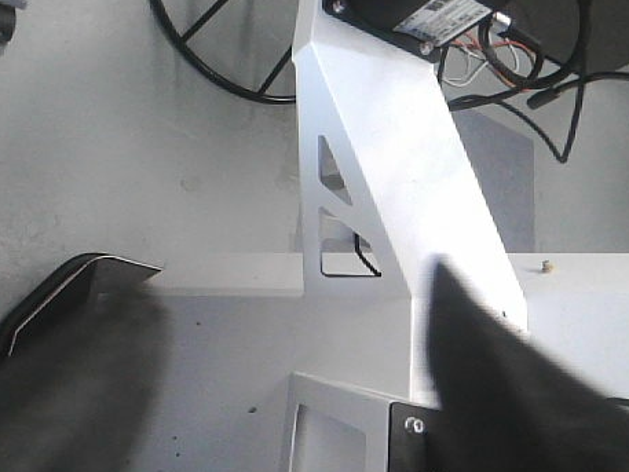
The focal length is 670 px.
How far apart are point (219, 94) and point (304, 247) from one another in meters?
0.849

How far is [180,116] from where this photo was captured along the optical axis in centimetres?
127.7

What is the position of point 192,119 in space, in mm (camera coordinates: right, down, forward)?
(-238, -227, 1290)

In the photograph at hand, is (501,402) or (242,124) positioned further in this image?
(242,124)

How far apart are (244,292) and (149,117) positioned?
25.54 inches

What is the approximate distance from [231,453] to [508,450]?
565mm

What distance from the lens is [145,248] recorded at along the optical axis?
1.172 meters

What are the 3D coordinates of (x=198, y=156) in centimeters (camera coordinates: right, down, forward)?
(-22.1, -15.2, 127.8)

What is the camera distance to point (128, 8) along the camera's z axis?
4.161 ft

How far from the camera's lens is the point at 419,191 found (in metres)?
0.502

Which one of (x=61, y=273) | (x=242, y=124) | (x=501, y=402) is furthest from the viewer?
(x=242, y=124)

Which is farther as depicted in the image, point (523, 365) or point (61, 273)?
point (61, 273)

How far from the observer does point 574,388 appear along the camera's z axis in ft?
0.282

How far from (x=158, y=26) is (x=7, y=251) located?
0.532 m

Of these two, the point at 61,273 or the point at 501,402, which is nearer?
the point at 501,402

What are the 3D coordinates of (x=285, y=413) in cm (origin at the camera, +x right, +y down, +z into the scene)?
(-2.5, 14.9, 58.9)

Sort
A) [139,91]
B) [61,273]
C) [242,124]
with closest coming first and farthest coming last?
[61,273]
[139,91]
[242,124]

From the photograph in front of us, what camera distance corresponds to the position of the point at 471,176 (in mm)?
521

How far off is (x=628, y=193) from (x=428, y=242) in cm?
185.1

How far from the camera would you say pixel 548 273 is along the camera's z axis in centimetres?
61.2

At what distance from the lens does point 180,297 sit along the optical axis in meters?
0.764

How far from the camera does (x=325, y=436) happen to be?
1.744 ft

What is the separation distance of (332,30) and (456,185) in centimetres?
16.0
